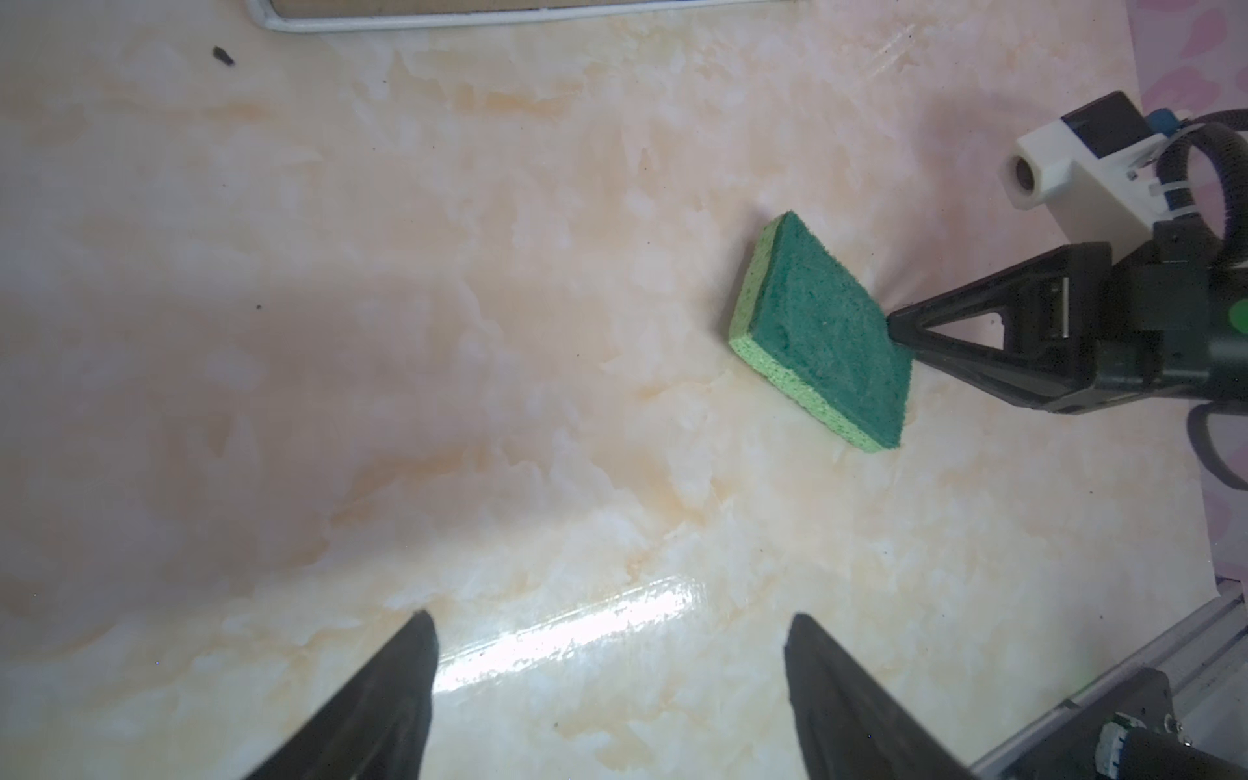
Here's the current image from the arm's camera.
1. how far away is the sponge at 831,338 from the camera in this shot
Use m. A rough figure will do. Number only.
0.22
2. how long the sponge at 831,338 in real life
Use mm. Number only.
126
